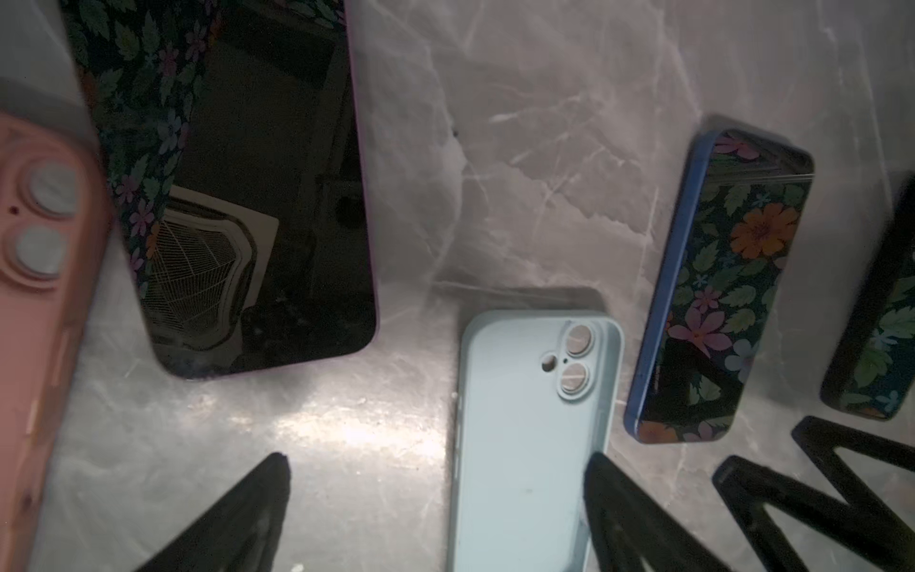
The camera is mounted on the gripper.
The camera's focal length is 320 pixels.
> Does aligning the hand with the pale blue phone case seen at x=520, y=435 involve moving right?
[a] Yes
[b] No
[a]
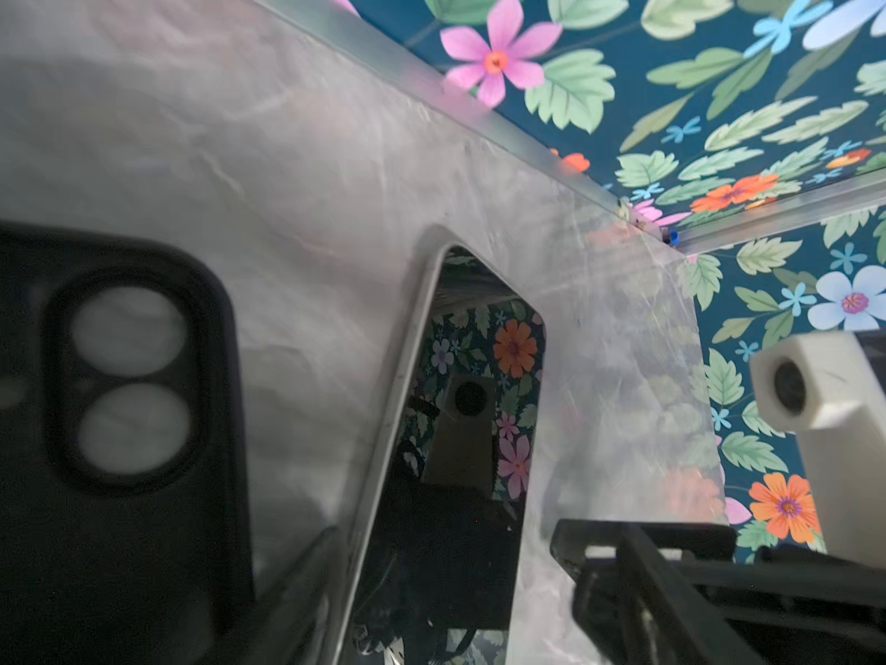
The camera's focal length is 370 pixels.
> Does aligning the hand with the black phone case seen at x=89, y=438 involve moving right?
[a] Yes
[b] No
[b]
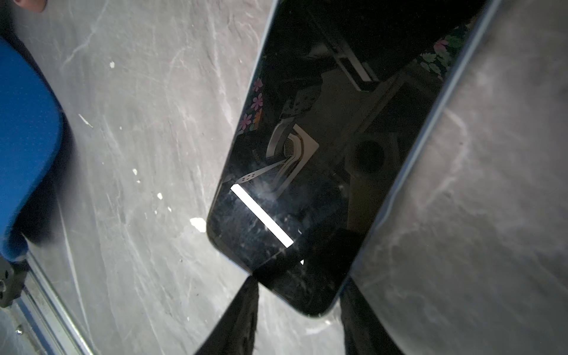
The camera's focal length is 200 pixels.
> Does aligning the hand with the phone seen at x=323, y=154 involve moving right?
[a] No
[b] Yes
[b]
